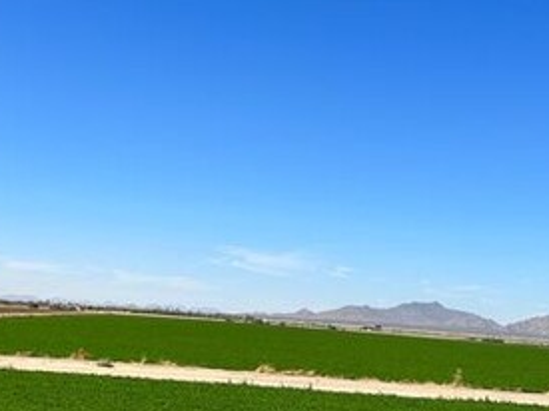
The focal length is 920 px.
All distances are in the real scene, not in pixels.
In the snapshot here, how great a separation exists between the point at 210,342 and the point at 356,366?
20.2 metres

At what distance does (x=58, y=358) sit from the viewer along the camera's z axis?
42438mm

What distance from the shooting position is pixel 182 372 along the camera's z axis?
3930 cm

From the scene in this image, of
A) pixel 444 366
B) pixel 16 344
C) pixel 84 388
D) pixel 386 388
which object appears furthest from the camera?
pixel 444 366

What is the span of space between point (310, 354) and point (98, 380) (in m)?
39.9

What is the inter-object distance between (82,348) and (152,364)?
33.2ft

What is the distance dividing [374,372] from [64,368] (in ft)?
67.8

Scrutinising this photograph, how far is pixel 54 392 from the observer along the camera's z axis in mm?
25101

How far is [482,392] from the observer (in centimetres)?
4113

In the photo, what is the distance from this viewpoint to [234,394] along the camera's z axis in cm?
2897

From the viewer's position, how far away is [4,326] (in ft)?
252

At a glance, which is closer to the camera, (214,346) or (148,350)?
(148,350)

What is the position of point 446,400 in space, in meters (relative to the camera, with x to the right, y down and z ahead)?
(5.91, 6.76, 33.26)

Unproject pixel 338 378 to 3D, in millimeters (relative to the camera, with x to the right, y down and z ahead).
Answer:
(2914, 8077, 44259)

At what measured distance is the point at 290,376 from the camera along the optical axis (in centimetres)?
4230

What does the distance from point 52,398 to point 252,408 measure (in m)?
5.33

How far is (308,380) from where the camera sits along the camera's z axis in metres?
40.3

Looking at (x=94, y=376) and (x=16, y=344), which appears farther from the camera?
(x=16, y=344)

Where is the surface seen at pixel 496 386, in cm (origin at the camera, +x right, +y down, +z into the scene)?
(1070, 878, 4670)

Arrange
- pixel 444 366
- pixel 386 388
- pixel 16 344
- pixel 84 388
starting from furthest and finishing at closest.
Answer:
pixel 444 366
pixel 16 344
pixel 386 388
pixel 84 388

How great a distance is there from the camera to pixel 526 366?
2888 inches

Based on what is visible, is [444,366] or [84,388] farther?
[444,366]

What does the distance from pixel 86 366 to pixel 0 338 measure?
2108 centimetres
